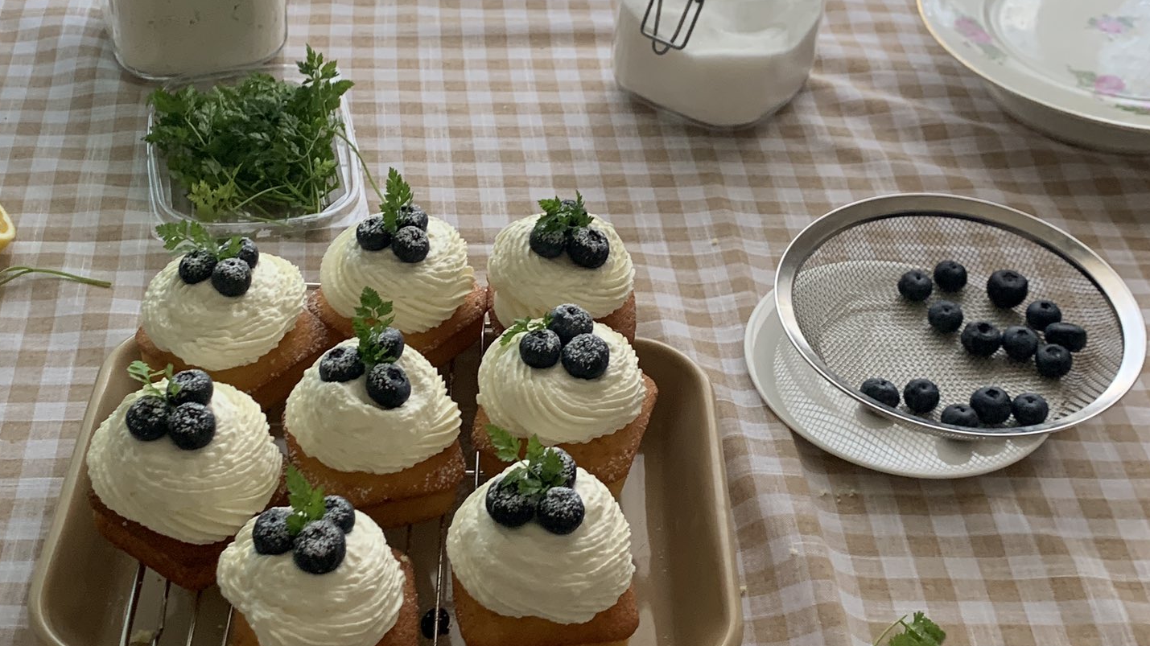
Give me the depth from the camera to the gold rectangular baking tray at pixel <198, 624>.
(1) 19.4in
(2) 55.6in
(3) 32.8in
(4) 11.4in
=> 3
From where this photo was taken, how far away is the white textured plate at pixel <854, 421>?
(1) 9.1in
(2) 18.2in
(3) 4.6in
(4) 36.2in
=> 4
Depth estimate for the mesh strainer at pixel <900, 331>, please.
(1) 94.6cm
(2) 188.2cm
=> 1
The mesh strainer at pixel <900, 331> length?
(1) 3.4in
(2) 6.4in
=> 2
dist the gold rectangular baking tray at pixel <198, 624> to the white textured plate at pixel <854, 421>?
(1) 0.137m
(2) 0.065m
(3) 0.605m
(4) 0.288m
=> 4
